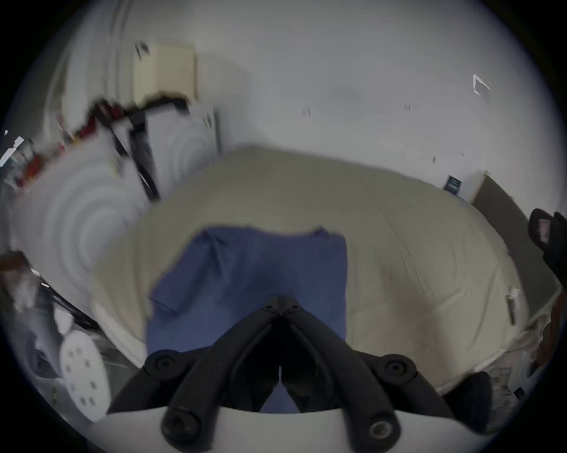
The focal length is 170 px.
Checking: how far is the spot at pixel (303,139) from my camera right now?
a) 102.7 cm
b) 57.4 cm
a
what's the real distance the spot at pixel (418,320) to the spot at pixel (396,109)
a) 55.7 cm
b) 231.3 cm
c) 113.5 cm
c
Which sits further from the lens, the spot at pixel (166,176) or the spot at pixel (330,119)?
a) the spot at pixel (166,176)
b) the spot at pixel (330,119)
b
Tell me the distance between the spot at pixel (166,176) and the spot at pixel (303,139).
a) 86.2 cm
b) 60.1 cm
a
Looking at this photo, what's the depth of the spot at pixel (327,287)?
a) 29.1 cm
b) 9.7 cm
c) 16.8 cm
a
